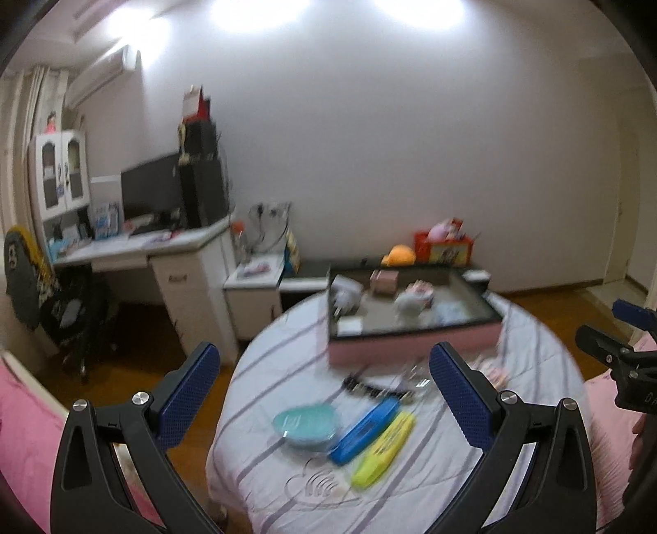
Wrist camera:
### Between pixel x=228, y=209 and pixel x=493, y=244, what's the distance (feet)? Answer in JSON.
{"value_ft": 6.0}

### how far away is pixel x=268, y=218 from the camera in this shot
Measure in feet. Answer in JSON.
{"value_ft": 4.8}

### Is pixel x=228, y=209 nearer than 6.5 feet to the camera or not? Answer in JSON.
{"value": true}

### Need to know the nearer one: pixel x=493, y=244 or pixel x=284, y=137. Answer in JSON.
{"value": "pixel x=284, y=137"}

